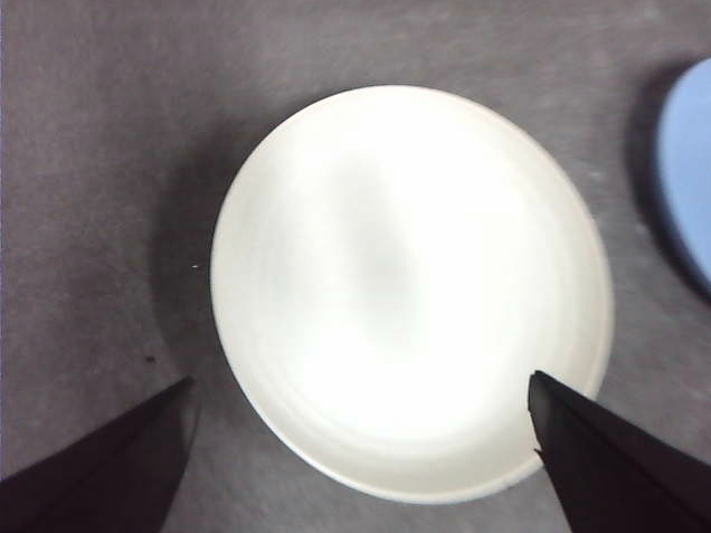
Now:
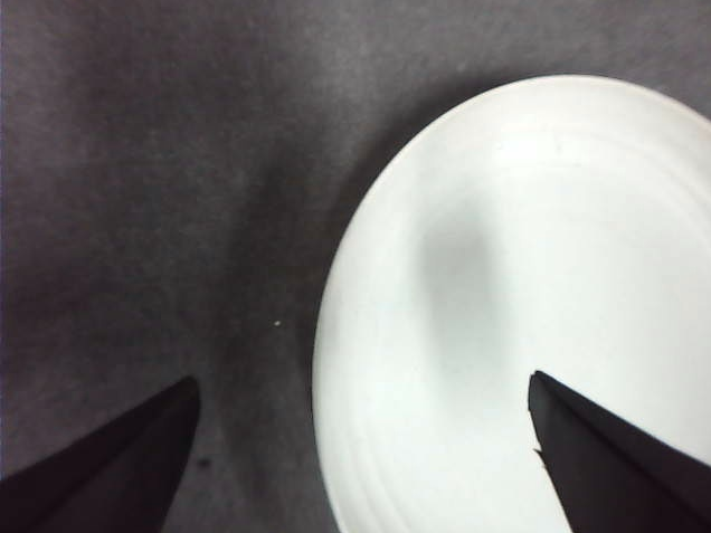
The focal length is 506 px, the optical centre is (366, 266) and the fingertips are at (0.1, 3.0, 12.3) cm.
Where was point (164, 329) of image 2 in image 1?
[116, 272]
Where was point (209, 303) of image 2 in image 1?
[146, 254]
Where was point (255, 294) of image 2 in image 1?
[178, 247]
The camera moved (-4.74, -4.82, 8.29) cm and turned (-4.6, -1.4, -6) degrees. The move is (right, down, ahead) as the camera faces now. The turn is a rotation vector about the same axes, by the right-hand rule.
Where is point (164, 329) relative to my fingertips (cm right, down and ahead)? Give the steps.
Same point in image 1: (116, 272)
Lens distortion: small
Without the rotation = (116, 272) rotated by (4.6, 1.4, 6) degrees = (133, 206)
Shift in y = 206 - 329 = -123 px
Pixels from centre = 206 - 266 = -60 px
Depth = (focal length * move down - pixels from centre * move ahead) / shift = (506 * (-4.82) - (-60) * 8.29) / (-123) = (-2438.92 - (-497.4)) / (-123) = -1941.52 / (-123) = 15.8 cm
Right of the camera = (x - centre x) * depth / focal length = (164 - 366) * 15.8 / 506 = -6.3 cm
Down from the camera = (y - centre y) * depth / focal length = (329 - 266) * 15.8 / 506 = 2.0 cm
From the fingertips = (right, down, depth) - fingertips = (-6.3, 2.0, 15.8) - (0.1, 3.0, 12.3) = (-6.4, -1.0, 3.5) cm
Between the fingers? no
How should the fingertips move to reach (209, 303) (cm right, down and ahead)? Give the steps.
Same point in image 1: (146, 254)
Lens distortion: small
Without the rotation = (146, 254) rotated by (4.6, 1.4, 6) degrees = (164, 191)
Shift in y = 191 - 303 = -112 px
Pixels from centre = 191 - 266 = -75 px
Depth = (focal length * move down - pixels from centre * move ahead) / shift = (506 * (-4.82) - (-75) * 8.29) / (-112) = (-2438.92 - (-621.75)) / (-112) = -1817.17 / (-112) = 16.2 cm
Right of the camera = (x - centre x) * depth / focal length = (209 - 366) * 16.2 / 506 = -5.0 cm
Down from the camera = (y - centre y) * depth / focal length = (303 - 266) * 16.2 / 506 = 1.2 cm
From the fingertips = (right, down, depth) - fingertips = (-5.0, 1.2, 16.2) - (0.1, 3.0, 12.3) = (-5.1, -1.8, 3.9) cm
Between the fingers? no
